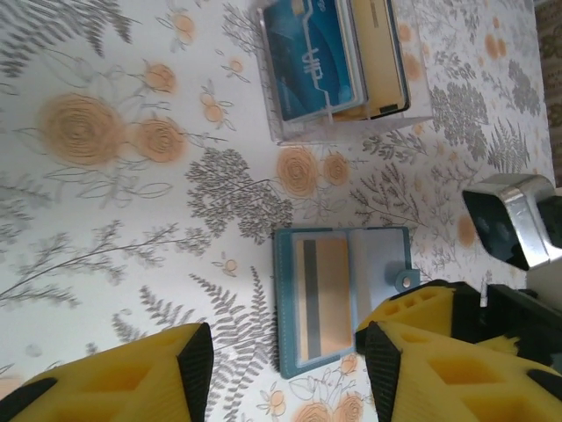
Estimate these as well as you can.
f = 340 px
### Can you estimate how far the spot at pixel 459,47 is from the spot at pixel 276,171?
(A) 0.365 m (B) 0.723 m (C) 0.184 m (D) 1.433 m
A

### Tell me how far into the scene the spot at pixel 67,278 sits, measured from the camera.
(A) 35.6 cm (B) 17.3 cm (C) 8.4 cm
B

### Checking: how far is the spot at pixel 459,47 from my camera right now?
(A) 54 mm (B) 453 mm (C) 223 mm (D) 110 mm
B

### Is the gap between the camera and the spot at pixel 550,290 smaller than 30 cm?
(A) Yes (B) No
A

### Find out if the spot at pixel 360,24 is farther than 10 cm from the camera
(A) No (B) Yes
B

